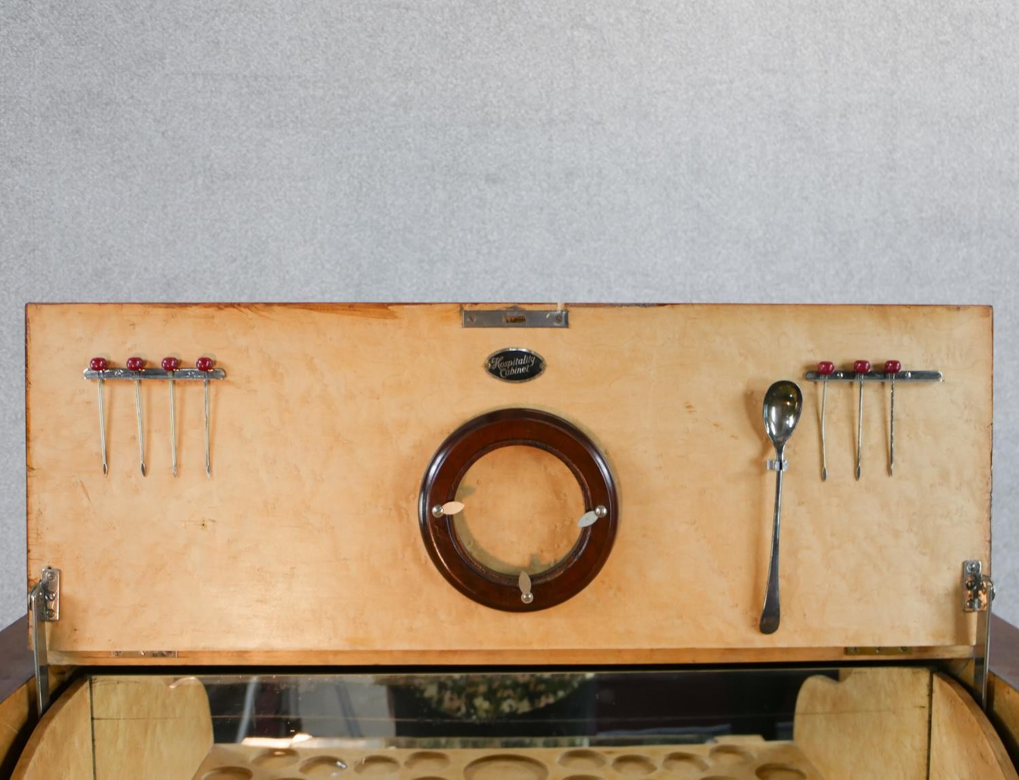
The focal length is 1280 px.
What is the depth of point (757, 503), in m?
1.036
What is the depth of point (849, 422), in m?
1.033
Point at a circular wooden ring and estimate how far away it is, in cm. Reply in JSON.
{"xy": [528, 437], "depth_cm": 101.5}
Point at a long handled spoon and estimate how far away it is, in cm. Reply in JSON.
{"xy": [780, 437], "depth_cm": 102.0}
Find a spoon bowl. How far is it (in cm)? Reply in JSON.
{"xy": [782, 413], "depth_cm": 101.6}
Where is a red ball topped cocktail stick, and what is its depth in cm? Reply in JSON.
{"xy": [173, 417], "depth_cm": 101.9}
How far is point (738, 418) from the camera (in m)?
1.034
